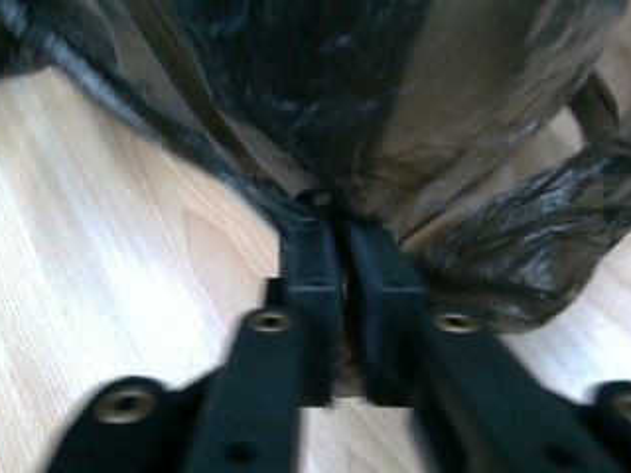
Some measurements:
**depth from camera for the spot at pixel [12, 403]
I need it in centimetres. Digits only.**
17.9

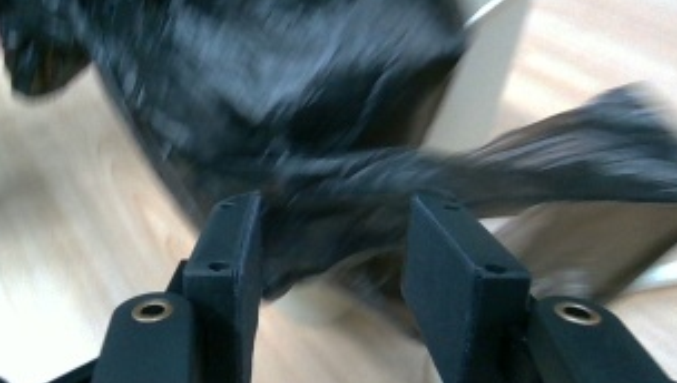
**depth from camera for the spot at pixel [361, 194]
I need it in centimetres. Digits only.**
13.9

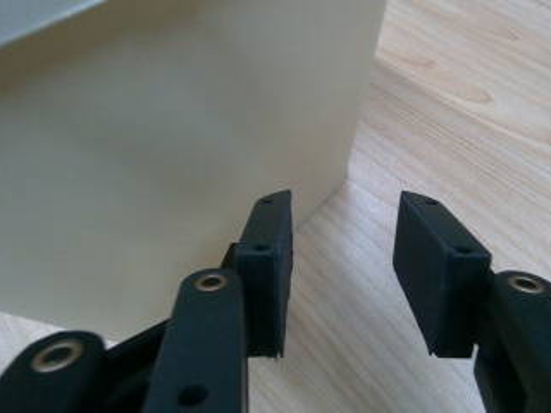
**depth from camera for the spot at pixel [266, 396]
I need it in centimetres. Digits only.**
14.2

